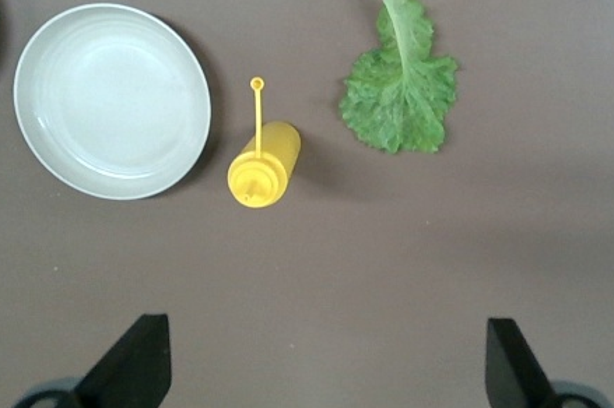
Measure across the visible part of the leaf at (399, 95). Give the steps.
Physical size ≈ 13.9 cm
Edge pixels: (381, 148), (427, 18)
Size in the image = √((427 - 381)² + (148 - 18)²) = 138 px
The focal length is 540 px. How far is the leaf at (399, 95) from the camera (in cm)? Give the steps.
Depth = focal length · physical size / size in the image = 540 · 13.9 / 138 = 54.4 cm
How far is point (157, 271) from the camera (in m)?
0.602
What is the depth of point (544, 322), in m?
0.610
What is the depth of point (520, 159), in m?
0.574
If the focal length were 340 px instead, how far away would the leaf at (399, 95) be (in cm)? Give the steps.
Depth = focal length · physical size / size in the image = 340 · 13.9 / 138 = 34.2 cm
